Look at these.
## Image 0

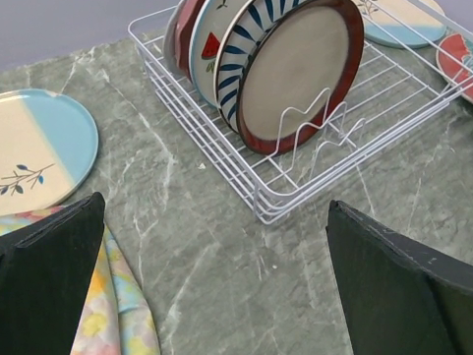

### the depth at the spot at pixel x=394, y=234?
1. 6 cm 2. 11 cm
2

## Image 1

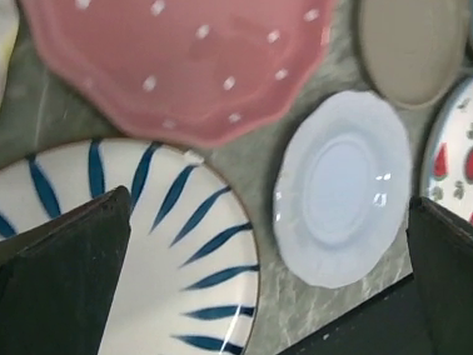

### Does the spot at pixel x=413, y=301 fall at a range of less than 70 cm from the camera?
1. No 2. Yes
2

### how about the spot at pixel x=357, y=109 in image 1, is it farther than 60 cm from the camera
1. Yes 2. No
2

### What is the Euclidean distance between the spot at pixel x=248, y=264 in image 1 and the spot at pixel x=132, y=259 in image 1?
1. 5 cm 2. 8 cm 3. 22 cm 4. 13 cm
2

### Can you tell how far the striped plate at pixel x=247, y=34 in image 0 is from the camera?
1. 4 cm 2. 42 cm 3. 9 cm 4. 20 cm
2

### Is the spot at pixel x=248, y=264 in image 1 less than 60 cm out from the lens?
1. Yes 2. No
1

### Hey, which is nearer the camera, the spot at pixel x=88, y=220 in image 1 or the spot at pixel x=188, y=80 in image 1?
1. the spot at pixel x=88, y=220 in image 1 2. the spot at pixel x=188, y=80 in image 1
1

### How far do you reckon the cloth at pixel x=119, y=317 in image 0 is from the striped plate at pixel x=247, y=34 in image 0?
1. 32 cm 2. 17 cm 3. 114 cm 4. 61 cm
1

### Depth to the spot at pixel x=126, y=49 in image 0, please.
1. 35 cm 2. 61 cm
2

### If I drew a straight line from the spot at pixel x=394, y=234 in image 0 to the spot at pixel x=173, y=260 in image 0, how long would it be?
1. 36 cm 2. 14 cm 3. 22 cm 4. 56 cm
1

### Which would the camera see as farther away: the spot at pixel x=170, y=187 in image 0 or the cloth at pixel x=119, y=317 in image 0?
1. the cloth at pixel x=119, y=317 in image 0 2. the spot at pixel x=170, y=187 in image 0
2

